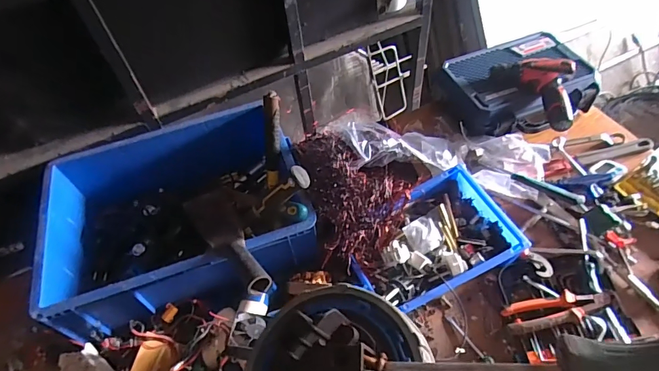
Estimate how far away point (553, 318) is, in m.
0.73
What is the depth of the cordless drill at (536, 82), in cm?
98.3
